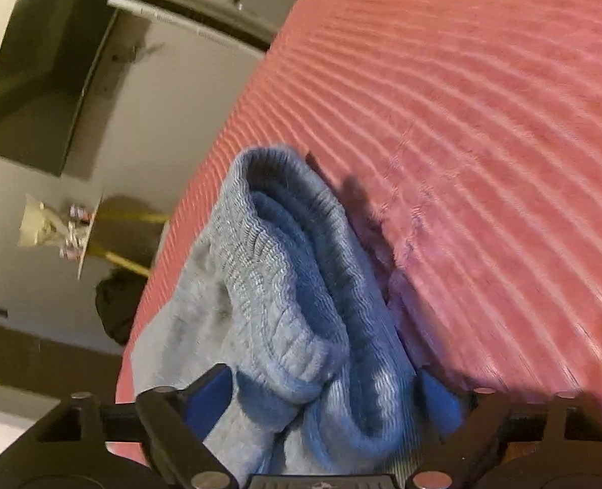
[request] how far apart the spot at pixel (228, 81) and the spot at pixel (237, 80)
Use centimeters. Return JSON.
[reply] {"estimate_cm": 4.8}
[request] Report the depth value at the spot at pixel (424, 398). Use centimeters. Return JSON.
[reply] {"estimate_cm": 12.0}
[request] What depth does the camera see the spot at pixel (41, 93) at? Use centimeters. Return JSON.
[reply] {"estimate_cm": 140.7}
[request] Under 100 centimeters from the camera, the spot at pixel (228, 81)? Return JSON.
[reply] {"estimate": false}
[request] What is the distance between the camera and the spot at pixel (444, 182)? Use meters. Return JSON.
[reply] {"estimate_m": 0.171}
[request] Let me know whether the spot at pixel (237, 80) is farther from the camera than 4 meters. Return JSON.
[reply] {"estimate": false}
